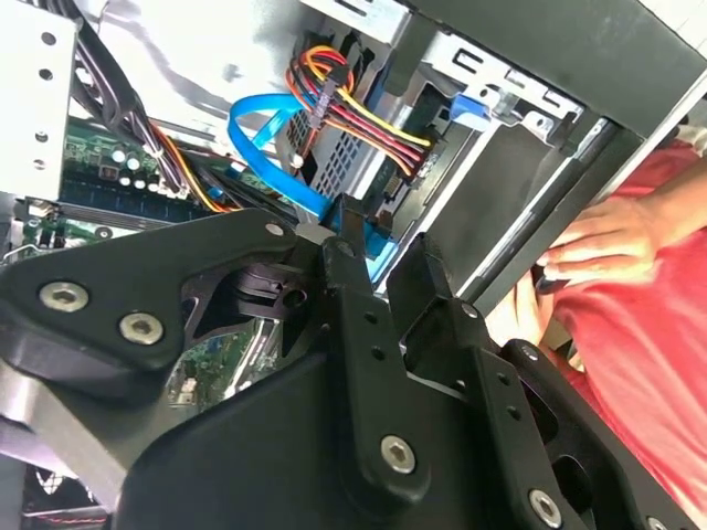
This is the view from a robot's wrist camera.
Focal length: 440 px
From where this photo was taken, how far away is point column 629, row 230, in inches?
17.7 in

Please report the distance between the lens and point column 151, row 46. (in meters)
0.270 m

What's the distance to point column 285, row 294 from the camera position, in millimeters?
115 mm

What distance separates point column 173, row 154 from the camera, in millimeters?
246 mm

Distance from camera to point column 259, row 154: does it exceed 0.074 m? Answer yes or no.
Yes

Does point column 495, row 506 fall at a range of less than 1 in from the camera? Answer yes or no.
No

